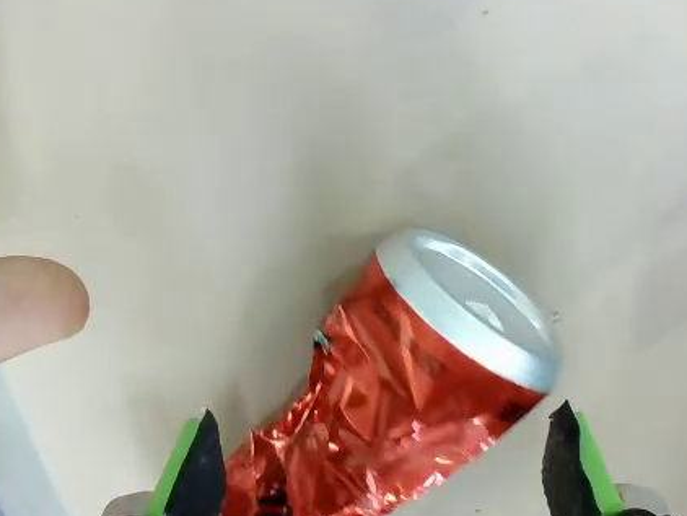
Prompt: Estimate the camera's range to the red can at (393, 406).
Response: 4.7 inches

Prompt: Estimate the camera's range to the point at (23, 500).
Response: 54.3 inches

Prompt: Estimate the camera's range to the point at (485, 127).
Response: 5.7 inches

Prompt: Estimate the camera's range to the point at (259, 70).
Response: 5.7 inches

